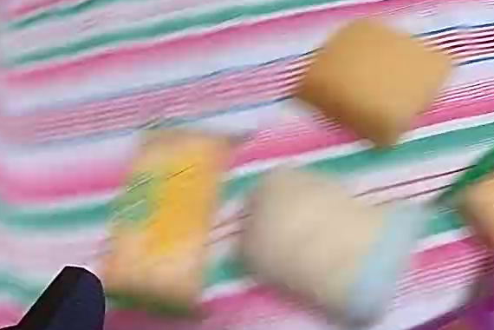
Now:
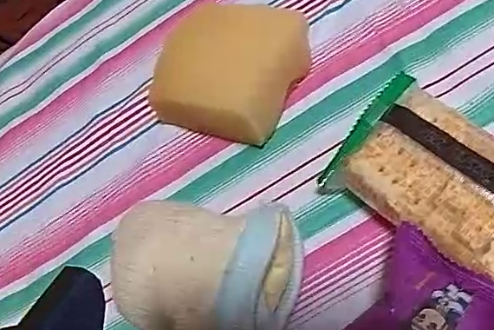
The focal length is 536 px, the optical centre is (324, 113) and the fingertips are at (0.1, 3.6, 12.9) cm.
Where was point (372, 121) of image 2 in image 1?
[489, 163]
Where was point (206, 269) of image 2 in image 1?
[354, 240]
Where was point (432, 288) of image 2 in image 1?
out of view
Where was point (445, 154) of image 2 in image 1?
out of view
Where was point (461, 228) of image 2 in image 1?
out of view
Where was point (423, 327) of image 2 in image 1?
out of view
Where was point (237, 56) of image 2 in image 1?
[395, 73]
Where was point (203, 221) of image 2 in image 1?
[343, 199]
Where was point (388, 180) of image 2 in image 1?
out of view
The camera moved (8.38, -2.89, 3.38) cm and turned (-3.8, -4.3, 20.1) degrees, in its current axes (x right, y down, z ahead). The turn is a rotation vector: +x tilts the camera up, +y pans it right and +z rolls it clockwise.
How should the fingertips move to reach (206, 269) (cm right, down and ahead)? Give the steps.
In image 1: (354, 240)
Lens distortion: small
With the camera's turn undone = (354, 240) rotated by (3.8, 4.3, -20.1) degrees = (429, 180)
Disparity in x = 429 - 206 = 223 px
Pixels from centre = 429 - 324 = 105 px
Depth = (focal length * move right - pixels from centre * move ahead) / disparity = (536 * 8.38 - 105 * 3.38) / 223 = (4491.68 - 354.9) / 223 = 4136.78 / 223 = 18.6 cm
Right of the camera ≈ -4.3 cm
Down from the camera ≈ 5.7 cm
From the fingertips = (right, down, depth) - fingertips = (-4.3, 5.7, 18.6) - (0.1, 3.6, 12.9) = (-4.4, 2.1, 5.7) cm
Between the fingers? no
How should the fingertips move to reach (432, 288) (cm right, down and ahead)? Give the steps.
In image 1: out of view, so can't triangulate
Depth by eye ≈ 16.0 cm
Right of the camera ≈ 3.4 cm
Down from the camera ≈ 5.5 cm
From the fingertips = (right, down, depth) - fingertips = (3.4, 5.5, 16.0) - (0.1, 3.6, 12.9) = (3.3, 1.9, 3.1) cm
Between the fingers? no
